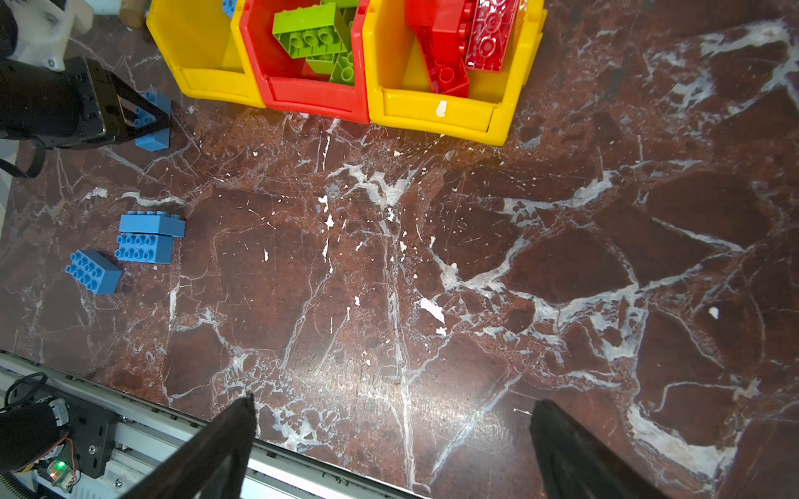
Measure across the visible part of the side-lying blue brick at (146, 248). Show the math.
True span ≈ 6.9 cm
Edges: (119, 246), (172, 250)
Apparent span = √((172 − 119)² + (250 − 246)²) = 53 px
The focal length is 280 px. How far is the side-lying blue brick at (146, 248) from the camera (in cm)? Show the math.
Distance = focal length × true span ÷ apparent span = 280 × 6.9 ÷ 53 = 36.5 cm
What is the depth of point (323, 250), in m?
0.291
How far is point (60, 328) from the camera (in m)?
0.398
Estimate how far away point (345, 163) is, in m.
0.294
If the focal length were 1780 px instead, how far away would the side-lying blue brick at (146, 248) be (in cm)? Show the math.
Distance = focal length × true span ÷ apparent span = 1780 × 6.9 ÷ 53 = 231.7 cm
